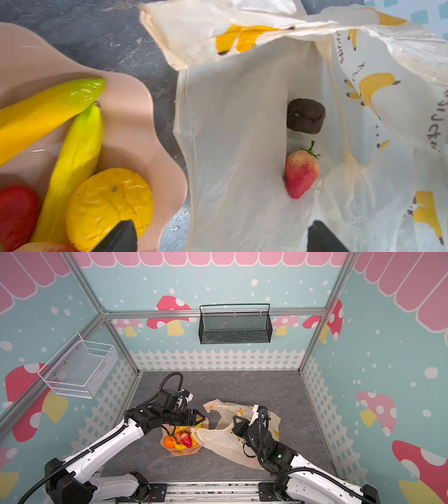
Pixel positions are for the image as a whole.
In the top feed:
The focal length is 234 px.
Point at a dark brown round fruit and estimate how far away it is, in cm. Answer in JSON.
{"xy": [306, 116], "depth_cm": 37.5}
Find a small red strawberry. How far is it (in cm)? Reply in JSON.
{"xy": [302, 169], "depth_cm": 35.8}
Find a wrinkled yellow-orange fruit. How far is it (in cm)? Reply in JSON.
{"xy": [110, 208], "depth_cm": 17.6}
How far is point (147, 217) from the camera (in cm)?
19.3
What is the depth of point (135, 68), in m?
0.270
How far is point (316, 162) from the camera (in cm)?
37.4
